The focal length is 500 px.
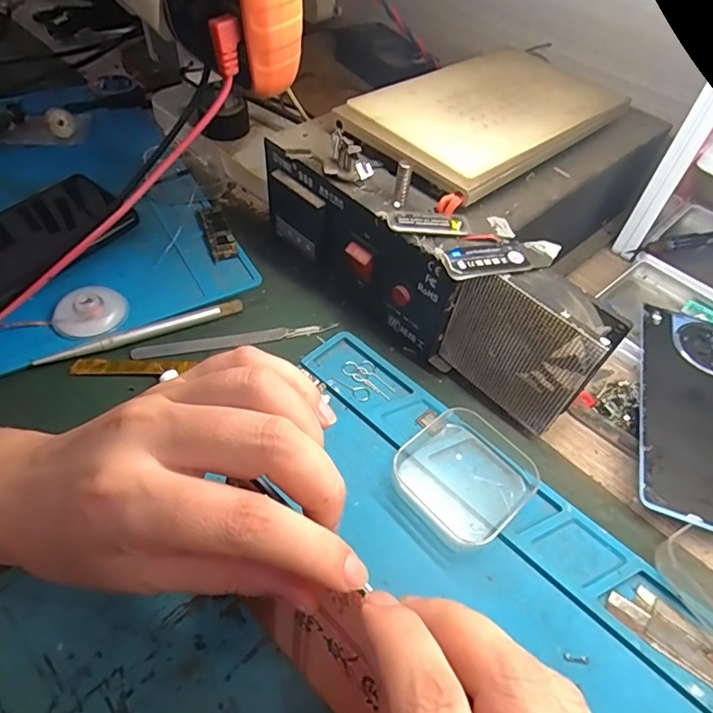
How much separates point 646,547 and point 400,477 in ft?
0.428

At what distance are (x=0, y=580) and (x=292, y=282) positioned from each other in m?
0.238

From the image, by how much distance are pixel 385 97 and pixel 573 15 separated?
9.12 inches

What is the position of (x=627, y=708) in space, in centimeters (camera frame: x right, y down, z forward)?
(11.6, 15.0, 21.4)

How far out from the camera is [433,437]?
0.934 feet

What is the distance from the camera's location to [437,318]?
0.967ft

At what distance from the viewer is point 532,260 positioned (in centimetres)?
26.0

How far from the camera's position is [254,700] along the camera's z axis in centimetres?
20.7

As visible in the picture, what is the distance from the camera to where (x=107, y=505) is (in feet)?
0.490

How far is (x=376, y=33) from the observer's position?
54.2cm

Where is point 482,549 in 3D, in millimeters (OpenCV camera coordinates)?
(63, 97, 250)

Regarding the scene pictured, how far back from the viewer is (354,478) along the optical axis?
10.66 inches

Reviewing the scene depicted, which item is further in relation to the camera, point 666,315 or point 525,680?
point 666,315

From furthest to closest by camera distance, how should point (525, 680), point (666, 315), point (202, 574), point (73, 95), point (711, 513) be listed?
point (73, 95) > point (666, 315) > point (711, 513) > point (202, 574) > point (525, 680)

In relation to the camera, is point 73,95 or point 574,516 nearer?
point 574,516

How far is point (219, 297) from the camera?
346 millimetres

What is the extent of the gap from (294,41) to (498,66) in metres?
0.199

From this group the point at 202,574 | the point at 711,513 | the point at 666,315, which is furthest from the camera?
the point at 666,315

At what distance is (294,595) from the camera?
0.174 metres

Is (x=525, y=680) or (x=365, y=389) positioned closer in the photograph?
(x=525, y=680)

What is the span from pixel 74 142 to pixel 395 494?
427 millimetres

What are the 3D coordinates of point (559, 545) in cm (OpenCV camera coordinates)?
(10.3, 9.5, 25.3)

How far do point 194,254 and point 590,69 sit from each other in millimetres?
381
